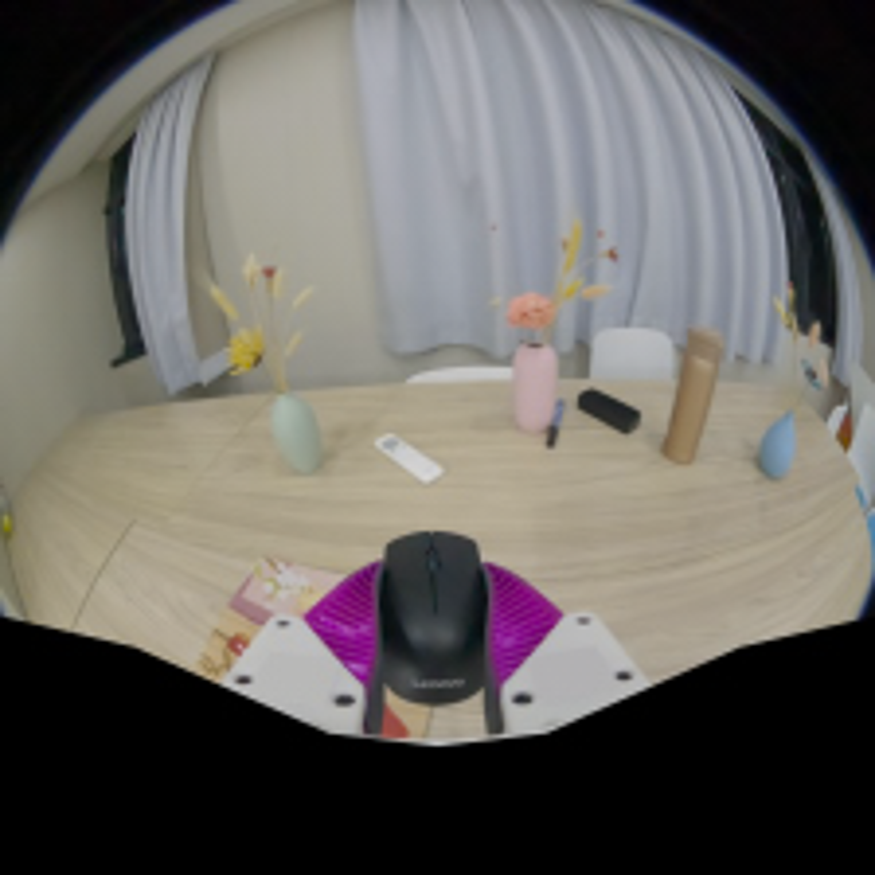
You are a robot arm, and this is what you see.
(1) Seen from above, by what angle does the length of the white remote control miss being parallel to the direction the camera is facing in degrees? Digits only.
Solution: 37
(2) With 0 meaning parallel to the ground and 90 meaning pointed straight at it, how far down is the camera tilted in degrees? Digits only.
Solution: 34
